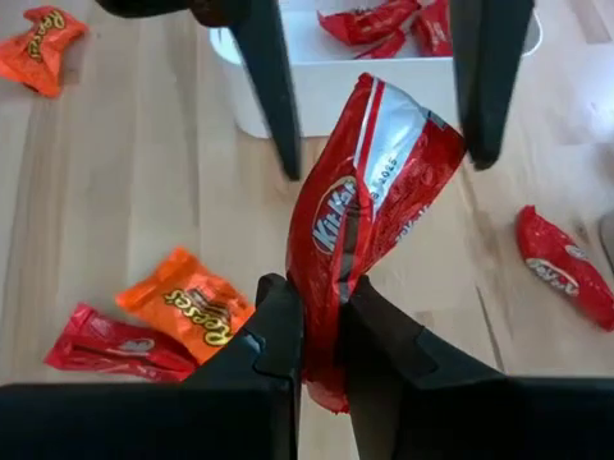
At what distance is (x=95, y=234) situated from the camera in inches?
10.46

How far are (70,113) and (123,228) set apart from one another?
105 mm

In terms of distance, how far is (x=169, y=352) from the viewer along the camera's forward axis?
0.222 meters

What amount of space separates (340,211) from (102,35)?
1.084 ft

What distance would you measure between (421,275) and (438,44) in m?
0.176

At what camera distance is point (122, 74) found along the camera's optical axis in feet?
1.031

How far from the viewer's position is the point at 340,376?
0.090 metres

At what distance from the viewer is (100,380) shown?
0.235 meters

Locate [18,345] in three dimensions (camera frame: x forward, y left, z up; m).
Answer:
(0.237, 0.170, -0.068)

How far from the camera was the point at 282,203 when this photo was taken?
28.3cm

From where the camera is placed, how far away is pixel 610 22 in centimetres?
36.8

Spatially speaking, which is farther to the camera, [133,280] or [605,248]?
[605,248]

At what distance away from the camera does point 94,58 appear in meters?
0.318

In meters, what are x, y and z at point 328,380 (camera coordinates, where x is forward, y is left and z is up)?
(0.090, -0.004, -0.032)

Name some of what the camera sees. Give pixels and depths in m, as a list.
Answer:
- red packet (372, 210): 0.093 m
- orange packet (191, 307): 0.232 m

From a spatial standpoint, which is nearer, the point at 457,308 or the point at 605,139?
the point at 457,308

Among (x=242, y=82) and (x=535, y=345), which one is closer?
(x=242, y=82)

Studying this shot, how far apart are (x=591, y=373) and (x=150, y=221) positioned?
0.289 meters
